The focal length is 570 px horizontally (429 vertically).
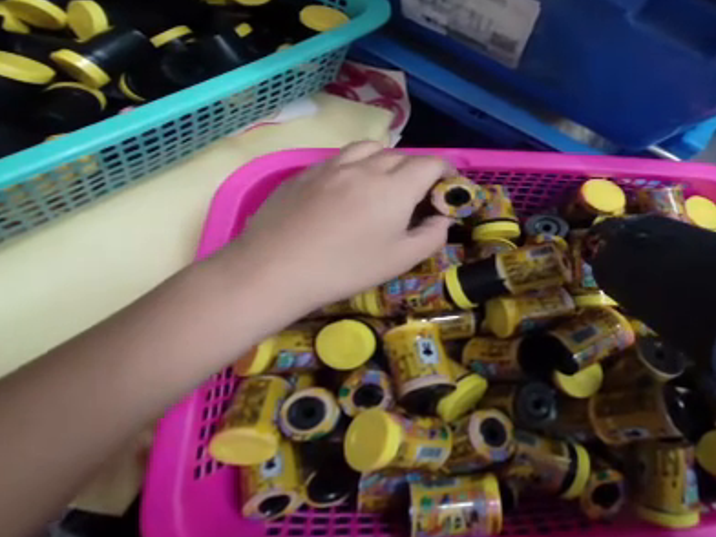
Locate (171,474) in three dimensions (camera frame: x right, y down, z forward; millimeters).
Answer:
(-77, 113, 330)

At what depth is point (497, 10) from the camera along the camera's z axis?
1.042 ft

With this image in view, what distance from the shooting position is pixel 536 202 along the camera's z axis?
0.397 meters

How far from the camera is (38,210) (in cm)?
34.0

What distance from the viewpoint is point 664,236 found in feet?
0.719

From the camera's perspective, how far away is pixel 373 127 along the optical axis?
45.4 cm

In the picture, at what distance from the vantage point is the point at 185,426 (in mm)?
333

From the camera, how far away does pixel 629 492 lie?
33.7cm

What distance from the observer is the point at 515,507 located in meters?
0.352

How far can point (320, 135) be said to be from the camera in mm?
442
